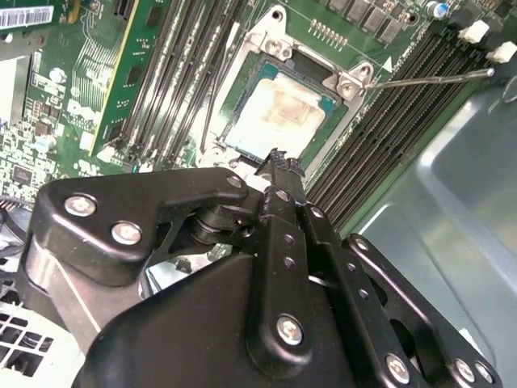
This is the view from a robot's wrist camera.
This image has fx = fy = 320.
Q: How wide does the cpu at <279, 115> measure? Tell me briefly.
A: The physical width of the cpu at <279, 115> comes out to 44 millimetres.
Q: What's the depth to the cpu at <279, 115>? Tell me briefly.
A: The cpu at <279, 115> lies at roughly 181 millimetres from the camera.
